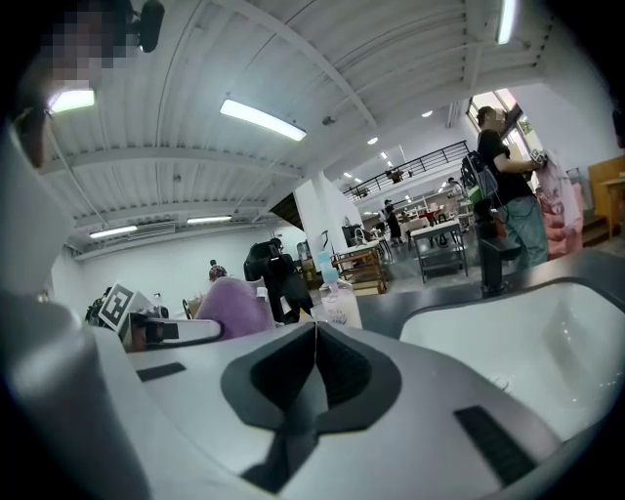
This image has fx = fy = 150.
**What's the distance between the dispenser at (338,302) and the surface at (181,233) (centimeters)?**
It comes to 508.8cm.

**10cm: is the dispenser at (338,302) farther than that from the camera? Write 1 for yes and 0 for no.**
1

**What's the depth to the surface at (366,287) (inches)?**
It's 89.7in away.

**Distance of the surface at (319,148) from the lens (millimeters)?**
Looks like 2678mm.

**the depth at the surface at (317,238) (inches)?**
It's about 147.9in away.

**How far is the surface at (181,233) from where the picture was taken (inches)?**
Estimated at 133.3in.

